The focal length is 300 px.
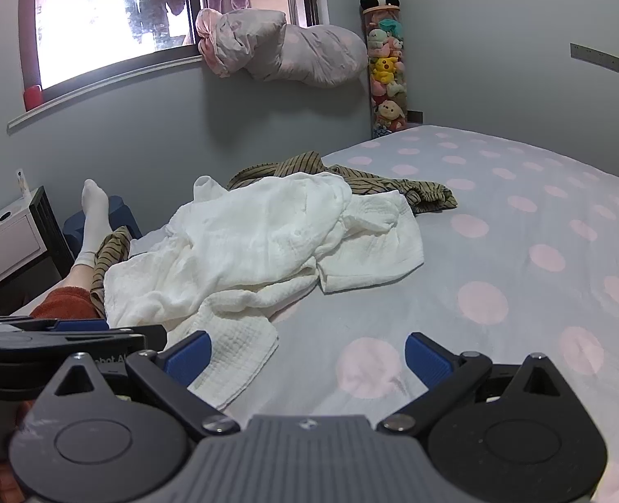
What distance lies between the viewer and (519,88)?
1.286 meters

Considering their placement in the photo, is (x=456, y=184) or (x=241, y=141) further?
(x=241, y=141)

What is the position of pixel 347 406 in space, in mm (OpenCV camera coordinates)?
(33, 137, 240)

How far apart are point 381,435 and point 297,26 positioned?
6.391ft

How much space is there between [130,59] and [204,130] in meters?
0.563

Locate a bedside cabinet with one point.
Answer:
(15, 235)

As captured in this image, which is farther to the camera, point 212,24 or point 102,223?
point 212,24

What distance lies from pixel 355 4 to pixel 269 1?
2.524ft

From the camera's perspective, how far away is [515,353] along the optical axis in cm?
24.5

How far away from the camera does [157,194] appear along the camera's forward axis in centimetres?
133.9

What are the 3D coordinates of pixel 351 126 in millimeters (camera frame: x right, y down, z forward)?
(314, -938, 2117)

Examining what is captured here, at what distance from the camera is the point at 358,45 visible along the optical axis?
1.691 meters

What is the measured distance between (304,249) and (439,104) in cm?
203.2

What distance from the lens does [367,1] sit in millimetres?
1646

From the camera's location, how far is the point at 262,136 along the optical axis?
1.646 m

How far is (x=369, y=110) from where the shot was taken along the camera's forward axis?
2.199 m

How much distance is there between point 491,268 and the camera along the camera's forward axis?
1.180 ft

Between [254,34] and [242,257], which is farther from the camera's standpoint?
[254,34]
